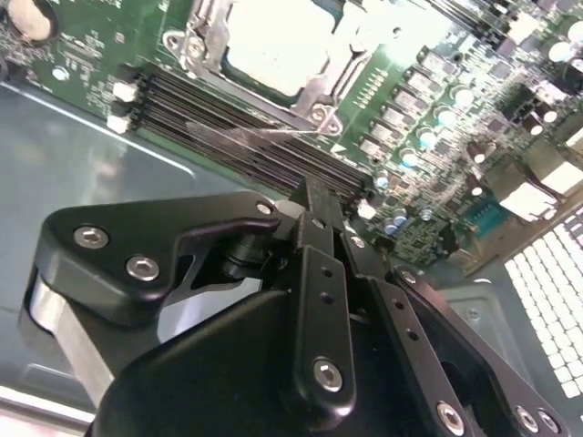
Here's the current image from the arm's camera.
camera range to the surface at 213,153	8.7 inches.
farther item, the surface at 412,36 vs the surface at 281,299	The surface at 412,36.
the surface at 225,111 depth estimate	8.0 inches.
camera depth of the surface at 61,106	8.2 inches.
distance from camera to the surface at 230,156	8.7 inches.
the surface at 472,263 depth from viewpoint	8.8 inches.
